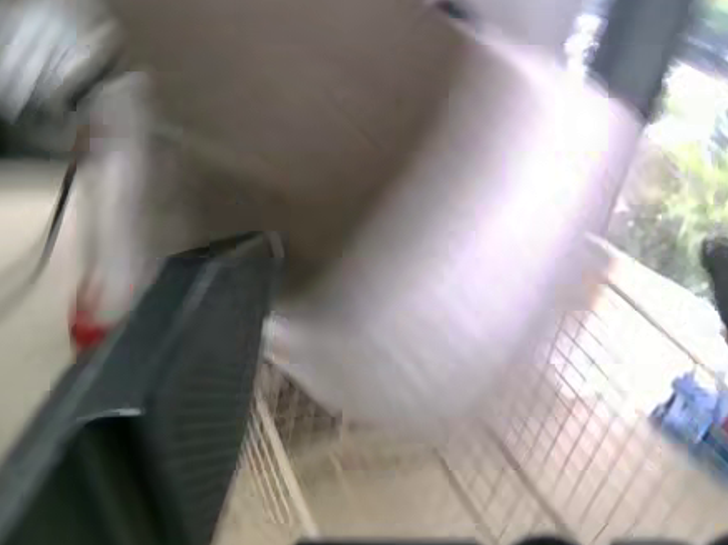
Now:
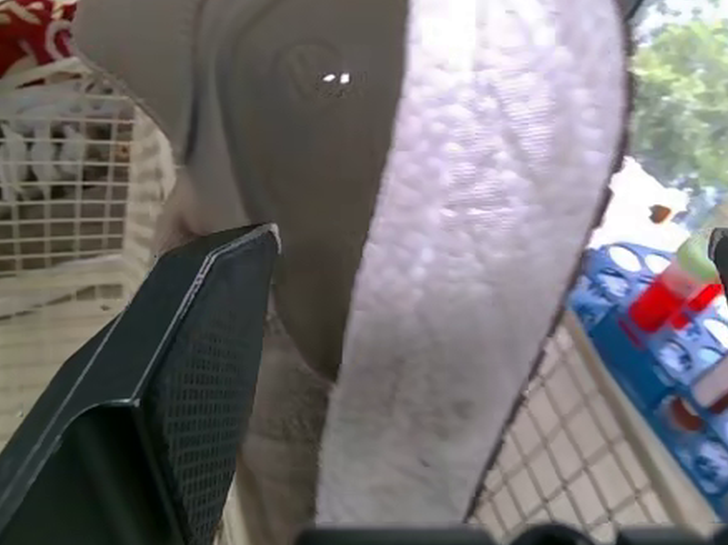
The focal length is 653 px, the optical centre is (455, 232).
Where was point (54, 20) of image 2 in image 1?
hidden
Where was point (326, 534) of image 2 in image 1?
on the gripper
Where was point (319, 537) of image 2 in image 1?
on the gripper
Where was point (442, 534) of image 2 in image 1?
on the gripper
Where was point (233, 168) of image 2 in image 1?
moved
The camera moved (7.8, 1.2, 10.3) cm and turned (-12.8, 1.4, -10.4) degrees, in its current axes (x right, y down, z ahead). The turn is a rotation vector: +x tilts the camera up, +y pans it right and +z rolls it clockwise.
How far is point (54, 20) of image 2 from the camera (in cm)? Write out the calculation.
In image 1: hidden, so can't triangulate
Depth ≈ 40.4 cm
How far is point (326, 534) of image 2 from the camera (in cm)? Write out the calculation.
In image 1: it moves with the camera, so can't triangulate
Depth ≈ 4.6 cm
